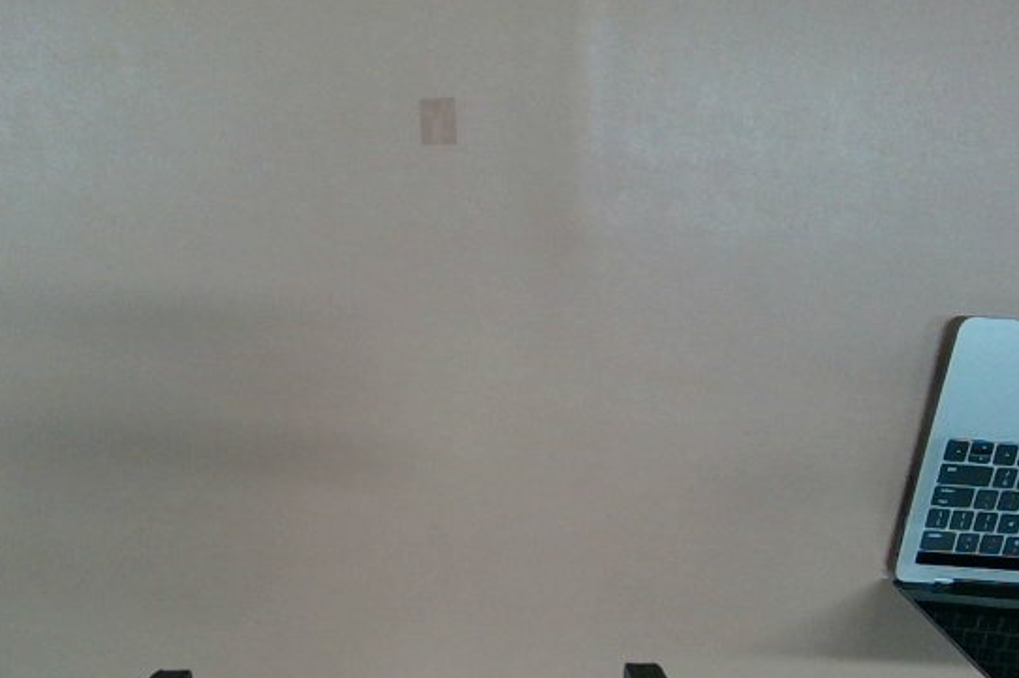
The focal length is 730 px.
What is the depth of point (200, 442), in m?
0.544
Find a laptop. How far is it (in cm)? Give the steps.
Position in the image: (976, 519)
Endpoints: (974, 318), (974, 662)
Size in pixels = 662 - 318 = 344 px
Real size ≈ 23.8 cm
Depth = focal length · real size / size in pixels = 730 · 23.8 / 344 = 50.5 cm
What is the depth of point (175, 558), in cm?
57.0
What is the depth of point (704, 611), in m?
0.581
